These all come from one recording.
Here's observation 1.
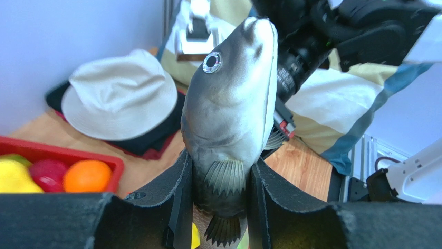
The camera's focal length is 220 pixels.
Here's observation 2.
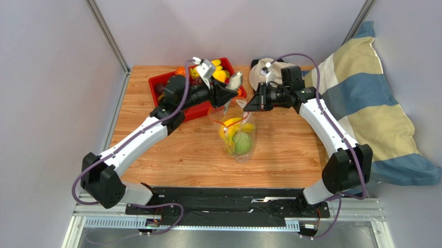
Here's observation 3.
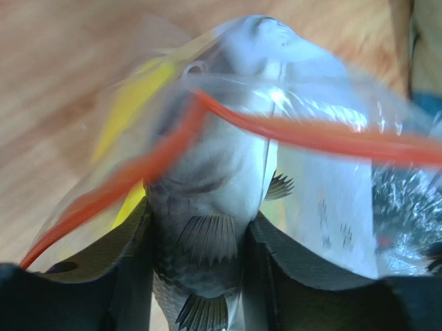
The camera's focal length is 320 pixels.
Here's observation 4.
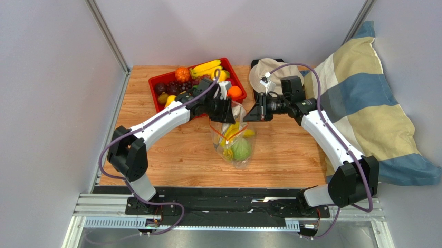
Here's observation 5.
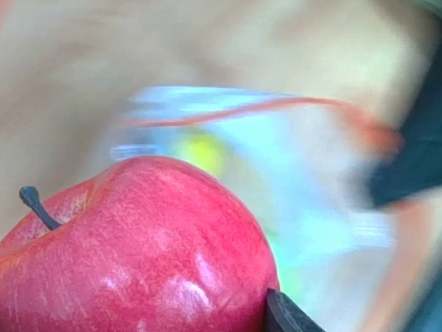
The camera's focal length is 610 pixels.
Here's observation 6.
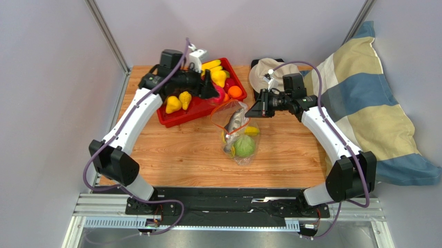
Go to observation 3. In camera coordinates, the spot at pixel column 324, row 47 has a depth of 388 millimeters.
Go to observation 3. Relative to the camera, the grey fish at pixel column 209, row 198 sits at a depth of 109 millimeters.
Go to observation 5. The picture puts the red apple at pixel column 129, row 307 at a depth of 116 millimeters.
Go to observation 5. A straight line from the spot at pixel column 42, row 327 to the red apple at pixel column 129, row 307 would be 18 millimeters long.
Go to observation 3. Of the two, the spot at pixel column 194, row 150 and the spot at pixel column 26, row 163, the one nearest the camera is the spot at pixel column 194, row 150.
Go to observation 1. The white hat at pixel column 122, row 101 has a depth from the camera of 482 millimeters.
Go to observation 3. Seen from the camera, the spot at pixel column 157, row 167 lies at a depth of 110 millimeters.
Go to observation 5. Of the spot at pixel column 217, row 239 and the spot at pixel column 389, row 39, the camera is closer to the spot at pixel column 217, row 239.
